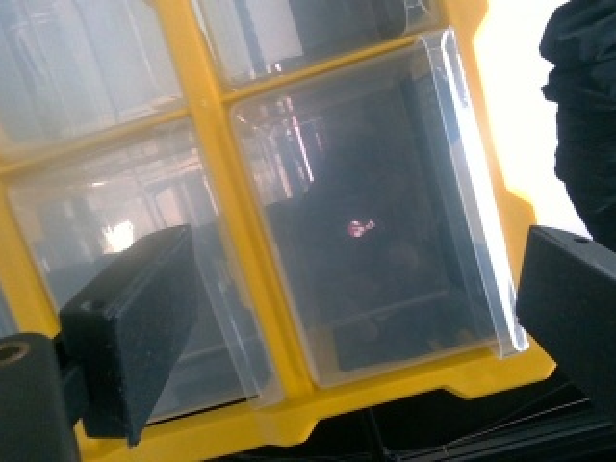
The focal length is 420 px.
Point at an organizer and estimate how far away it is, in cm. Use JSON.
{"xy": [362, 153], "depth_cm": 15.4}
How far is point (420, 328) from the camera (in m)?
0.16
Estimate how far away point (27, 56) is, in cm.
15.7
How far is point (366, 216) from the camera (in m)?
0.16
